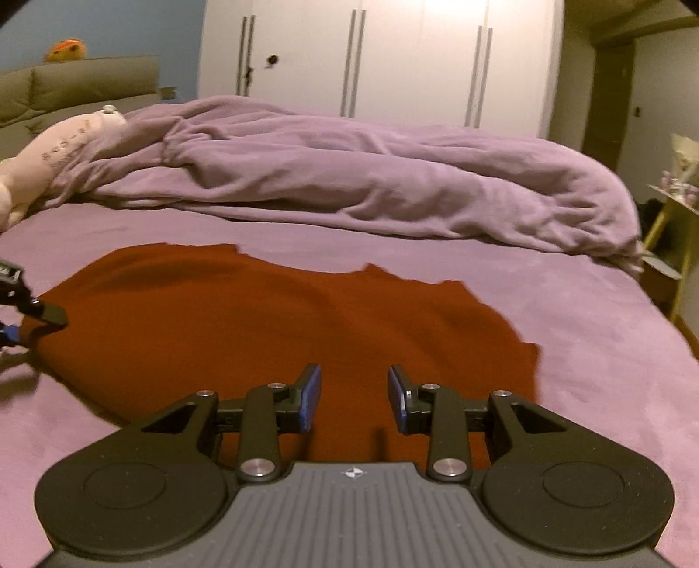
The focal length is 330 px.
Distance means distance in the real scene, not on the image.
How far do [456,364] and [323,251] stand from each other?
24.7 centimetres

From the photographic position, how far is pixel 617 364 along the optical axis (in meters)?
0.266

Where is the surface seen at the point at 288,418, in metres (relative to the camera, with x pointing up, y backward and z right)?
(-0.037, -0.092, -0.020)

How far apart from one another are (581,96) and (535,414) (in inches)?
163.06

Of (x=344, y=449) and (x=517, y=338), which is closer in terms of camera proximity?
(x=344, y=449)

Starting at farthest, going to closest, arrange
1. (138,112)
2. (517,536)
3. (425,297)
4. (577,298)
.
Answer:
(138,112)
(577,298)
(425,297)
(517,536)

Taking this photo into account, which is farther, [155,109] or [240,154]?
[155,109]

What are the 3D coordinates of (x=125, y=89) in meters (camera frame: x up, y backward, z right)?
(1.078, -1.134, -1.203)

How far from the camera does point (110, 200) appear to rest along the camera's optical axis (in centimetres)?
57.8

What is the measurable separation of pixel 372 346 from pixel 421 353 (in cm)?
4.3

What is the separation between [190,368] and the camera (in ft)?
0.686

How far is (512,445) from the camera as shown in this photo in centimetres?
6.0

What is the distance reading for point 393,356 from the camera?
249 mm

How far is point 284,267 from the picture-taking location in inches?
14.59

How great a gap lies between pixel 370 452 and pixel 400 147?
0.613m

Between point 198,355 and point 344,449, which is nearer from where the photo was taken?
point 344,449

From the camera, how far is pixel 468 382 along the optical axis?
0.773 feet

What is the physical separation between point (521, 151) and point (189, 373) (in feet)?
2.226

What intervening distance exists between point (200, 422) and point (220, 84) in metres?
2.644

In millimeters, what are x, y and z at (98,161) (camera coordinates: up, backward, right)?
(326, -565, -624)

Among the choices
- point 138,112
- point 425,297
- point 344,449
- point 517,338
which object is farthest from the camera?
point 138,112

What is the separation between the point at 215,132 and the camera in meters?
0.671

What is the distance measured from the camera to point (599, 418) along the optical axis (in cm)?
21.0
